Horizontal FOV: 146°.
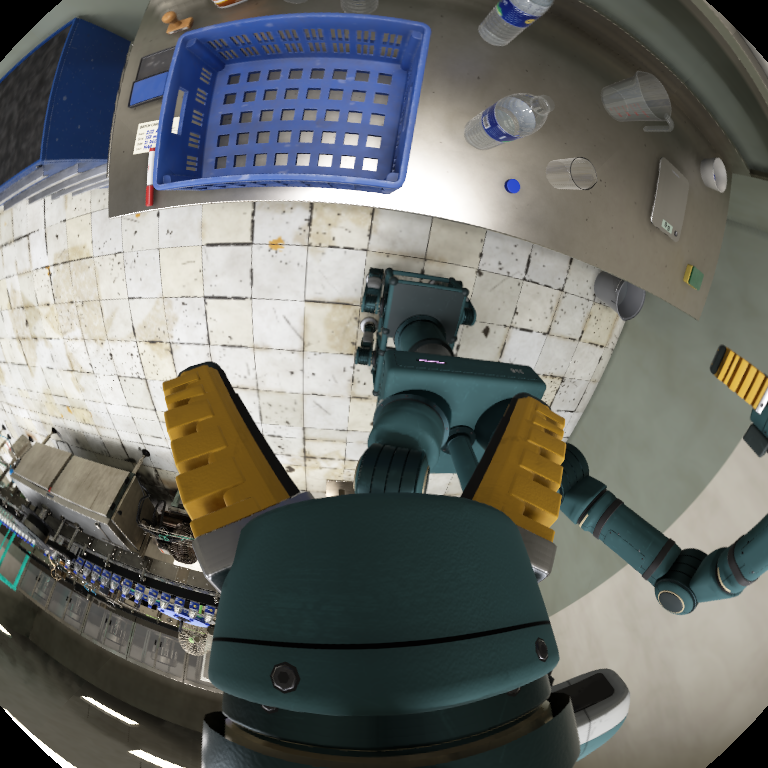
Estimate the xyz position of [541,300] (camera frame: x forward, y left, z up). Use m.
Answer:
(1.574, -0.932, 0.494)

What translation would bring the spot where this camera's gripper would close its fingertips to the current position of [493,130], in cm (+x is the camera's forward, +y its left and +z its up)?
(21.7, -17.8, 40.9)

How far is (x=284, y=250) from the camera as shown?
1.341 m

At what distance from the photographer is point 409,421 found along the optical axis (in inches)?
21.41

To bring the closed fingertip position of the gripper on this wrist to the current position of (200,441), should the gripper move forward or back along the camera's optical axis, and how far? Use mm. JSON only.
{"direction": "back", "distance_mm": 51}

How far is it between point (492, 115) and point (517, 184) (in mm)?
207

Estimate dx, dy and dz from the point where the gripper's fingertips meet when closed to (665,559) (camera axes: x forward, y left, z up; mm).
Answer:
(158, -463, -275)

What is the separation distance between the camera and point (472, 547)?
39mm

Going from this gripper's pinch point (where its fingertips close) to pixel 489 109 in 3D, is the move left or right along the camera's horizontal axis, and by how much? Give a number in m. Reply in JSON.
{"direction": "right", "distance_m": 0.170}

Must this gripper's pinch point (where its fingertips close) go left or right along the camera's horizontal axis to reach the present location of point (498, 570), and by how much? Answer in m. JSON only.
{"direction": "right", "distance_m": 0.023}

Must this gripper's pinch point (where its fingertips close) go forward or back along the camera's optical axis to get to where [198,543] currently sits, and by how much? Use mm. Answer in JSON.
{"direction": "back", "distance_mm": 74}

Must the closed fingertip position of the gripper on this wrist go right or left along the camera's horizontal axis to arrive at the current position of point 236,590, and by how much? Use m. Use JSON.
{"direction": "left", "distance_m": 0.018}

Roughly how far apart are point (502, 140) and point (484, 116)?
51 mm

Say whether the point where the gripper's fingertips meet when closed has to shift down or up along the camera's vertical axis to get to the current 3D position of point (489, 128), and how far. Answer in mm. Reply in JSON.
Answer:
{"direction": "up", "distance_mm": 417}

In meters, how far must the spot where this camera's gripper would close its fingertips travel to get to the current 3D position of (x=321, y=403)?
1.780

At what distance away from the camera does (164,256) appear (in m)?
1.251

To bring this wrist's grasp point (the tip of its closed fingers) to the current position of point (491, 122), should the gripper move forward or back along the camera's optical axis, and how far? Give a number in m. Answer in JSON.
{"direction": "forward", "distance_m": 0.203}

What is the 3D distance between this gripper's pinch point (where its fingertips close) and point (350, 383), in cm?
168.3

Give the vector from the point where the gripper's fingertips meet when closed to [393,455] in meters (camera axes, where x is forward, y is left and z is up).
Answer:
(0.358, -0.021, -0.105)
